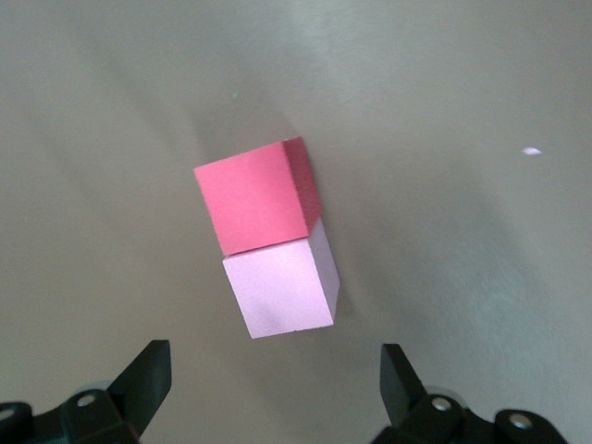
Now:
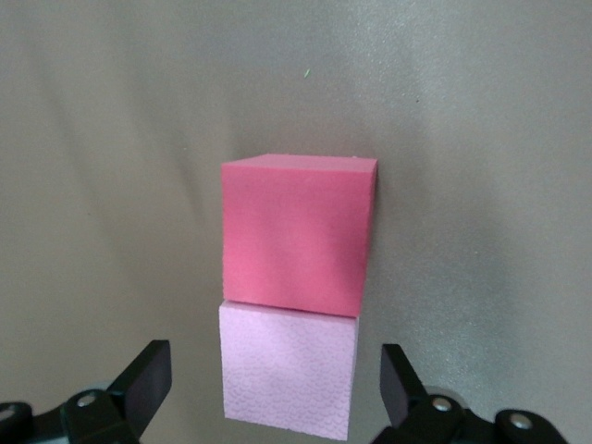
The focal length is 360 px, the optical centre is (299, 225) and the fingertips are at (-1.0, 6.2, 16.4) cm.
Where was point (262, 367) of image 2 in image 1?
[263, 291]
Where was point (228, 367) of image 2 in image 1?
[242, 300]
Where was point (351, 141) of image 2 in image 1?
[280, 130]
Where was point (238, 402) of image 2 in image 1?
[257, 323]
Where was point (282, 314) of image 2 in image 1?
[262, 251]
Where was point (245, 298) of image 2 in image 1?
[237, 249]
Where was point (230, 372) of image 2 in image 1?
[244, 303]
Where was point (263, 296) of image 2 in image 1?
[247, 244]
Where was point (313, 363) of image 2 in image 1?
[292, 276]
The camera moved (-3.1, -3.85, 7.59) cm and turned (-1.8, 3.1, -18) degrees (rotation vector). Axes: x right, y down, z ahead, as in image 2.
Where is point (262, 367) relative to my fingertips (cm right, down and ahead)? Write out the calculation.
Match in image 1: (263, 291)
Lens distortion: small
Corrected for the turn = (263, 291) rotated by (1.8, -3.1, 18) degrees = (227, 263)
Disparity in y = 263 − 367 = -104 px
Pixels from centre = 263 − 225 = 38 px
Depth = (focal length × move down − pixels from centre × move ahead) ÷ disparity = (360 × (-3.85) − 38 × 7.59) ÷ (-104) = (-1386 − 288.42) ÷ (-104) = -1674.42 ÷ (-104) = 16.1 cm
Right of the camera = (x − centre x) × depth ÷ focal length = (262 − 299) × 16.1 ÷ 360 = -1.7 cm
Down from the camera = (y − centre y) × depth ÷ focal length = (367 − 225) × 16.1 ÷ 360 = 6.4 cm
Offset = (right, down, depth) − fingertips = (-1.7, 6.4, 16.1) − (-1.0, 6.2, 16.4) = (-0.7, 0.2, -0.3) cm
Between the fingers? yes
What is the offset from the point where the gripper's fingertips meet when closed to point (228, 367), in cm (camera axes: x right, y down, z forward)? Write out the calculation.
Match in image 1: (242, 300)
Lens distortion: small
Corrected for the turn = (242, 300) rotated by (1.8, -3.1, 18) degrees = (204, 265)
Disparity in y = 265 − 367 = -102 px
Pixels from centre = 265 − 225 = 40 px
Depth = (focal length × move down − pixels from centre × move ahead) ÷ disparity = (360 × (-3.85) − 40 × 7.59) ÷ (-102) = (-1386 − 303.6) ÷ (-102) = -1689.6 ÷ (-102) = 16.6 cm
Right of the camera = (x − centre x) × depth ÷ focal length = (228 − 299) × 16.6 ÷ 360 = -3.3 cm
Down from the camera = (y − centre y) × depth ÷ focal length = (367 − 225) × 16.6 ÷ 360 = 6.5 cm
Offset = (right, down, depth) − fingertips = (-3.3, 6.5, 16.6) − (-1.0, 6.2, 16.4) = (-2.3, 0.3, 0.2) cm
Between the fingers? maybe
